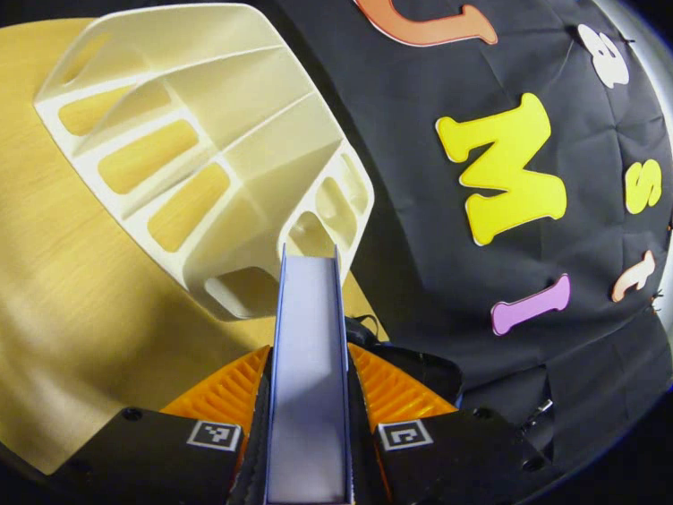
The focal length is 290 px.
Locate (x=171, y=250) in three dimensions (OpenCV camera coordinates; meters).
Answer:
(-0.173, 0.000, 0.263)

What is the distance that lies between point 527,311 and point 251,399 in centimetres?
83.6

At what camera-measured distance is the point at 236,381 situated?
103 millimetres

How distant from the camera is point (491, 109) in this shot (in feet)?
1.559

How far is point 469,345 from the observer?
751 mm

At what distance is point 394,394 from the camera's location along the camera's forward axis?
0.097 metres

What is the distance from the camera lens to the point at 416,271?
71.7cm

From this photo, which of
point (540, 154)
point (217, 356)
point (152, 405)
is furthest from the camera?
point (540, 154)

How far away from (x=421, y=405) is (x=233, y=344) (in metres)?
0.276

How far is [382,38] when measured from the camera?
40.9 cm

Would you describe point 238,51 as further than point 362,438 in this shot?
Yes

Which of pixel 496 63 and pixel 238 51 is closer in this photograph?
pixel 238 51

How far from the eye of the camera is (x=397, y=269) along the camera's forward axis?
72.3cm

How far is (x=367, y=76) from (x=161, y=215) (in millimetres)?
484

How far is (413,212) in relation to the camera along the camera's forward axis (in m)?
0.637

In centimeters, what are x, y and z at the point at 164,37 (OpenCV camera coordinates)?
(-17.8, -26.2, 17.4)

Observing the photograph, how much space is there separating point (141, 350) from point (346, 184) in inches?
12.09

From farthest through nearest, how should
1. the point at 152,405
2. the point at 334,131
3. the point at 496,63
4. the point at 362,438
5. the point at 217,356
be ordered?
the point at 496,63, the point at 334,131, the point at 217,356, the point at 152,405, the point at 362,438

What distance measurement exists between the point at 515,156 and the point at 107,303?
754 millimetres

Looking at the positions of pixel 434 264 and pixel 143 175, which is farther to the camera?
pixel 434 264

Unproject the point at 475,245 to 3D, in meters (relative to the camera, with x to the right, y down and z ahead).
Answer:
(0.354, -0.013, 0.659)

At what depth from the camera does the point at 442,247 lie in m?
0.676

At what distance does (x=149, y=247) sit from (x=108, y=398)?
0.174 meters
